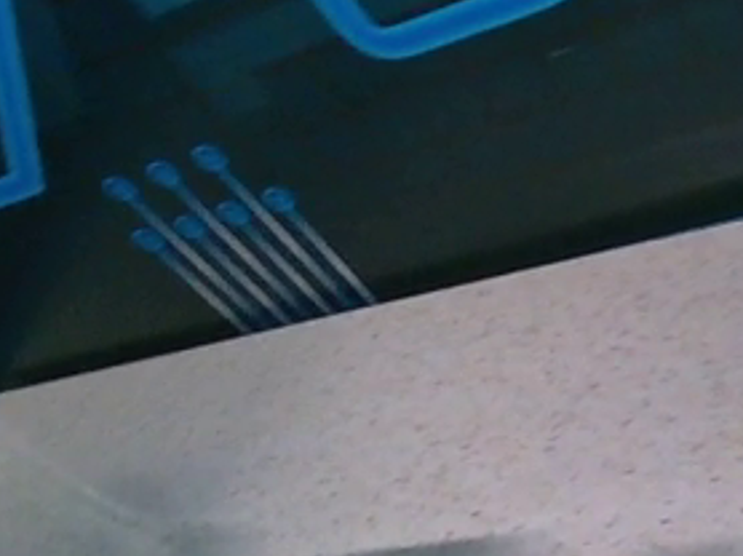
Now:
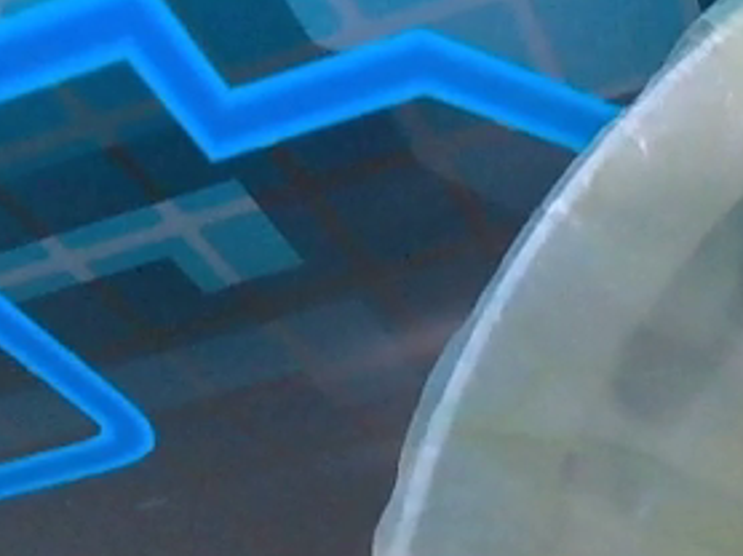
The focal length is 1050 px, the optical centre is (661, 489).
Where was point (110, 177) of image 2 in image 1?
out of view
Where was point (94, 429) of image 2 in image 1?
out of view
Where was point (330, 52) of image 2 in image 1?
out of view
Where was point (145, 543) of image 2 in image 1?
[546, 102]
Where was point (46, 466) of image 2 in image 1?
[494, 4]
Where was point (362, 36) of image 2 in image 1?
out of view
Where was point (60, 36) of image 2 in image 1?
out of view
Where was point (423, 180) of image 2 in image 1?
out of view
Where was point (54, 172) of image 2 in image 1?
out of view
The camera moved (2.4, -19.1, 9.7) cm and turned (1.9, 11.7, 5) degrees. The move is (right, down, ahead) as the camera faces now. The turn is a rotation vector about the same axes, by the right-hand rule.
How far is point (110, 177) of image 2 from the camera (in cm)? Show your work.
Same point in image 1: out of view, so can't triangulate
Estimated depth ~ 27.0 cm
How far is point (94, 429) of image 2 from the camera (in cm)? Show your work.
Same point in image 1: out of view, so can't triangulate
Estimated depth ~ 35.5 cm
